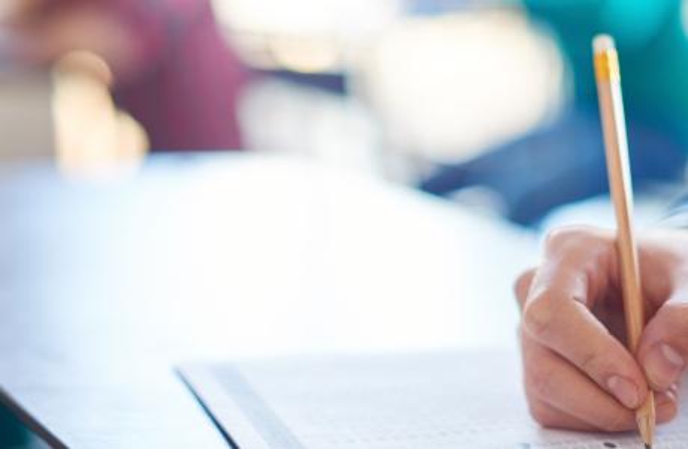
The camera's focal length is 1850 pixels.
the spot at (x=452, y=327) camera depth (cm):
101.1
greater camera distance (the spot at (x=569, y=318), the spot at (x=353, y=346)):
spot at (x=353, y=346)
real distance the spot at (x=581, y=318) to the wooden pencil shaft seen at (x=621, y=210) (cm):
5.3
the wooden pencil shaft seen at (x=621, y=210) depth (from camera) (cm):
78.6
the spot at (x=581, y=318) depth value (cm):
76.5
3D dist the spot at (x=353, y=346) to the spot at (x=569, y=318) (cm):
21.2
